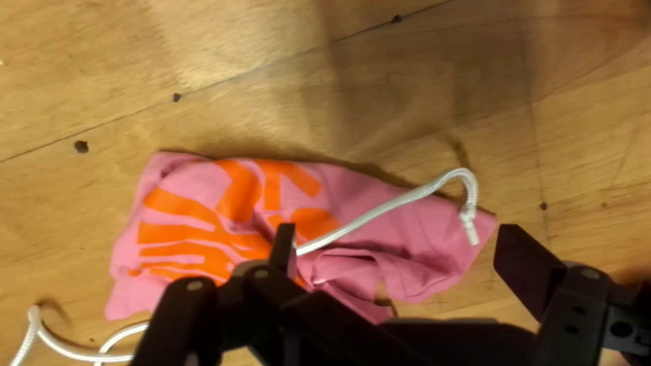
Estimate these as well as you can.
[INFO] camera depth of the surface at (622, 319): 11.2 cm.
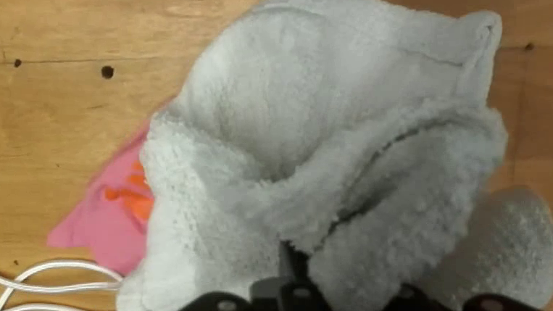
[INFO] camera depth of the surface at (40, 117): 39.9 cm.
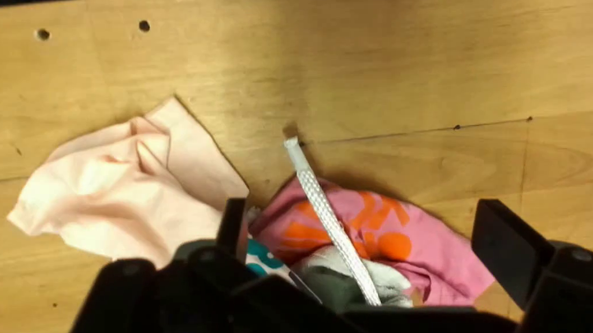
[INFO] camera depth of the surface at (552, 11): 36.5 cm.
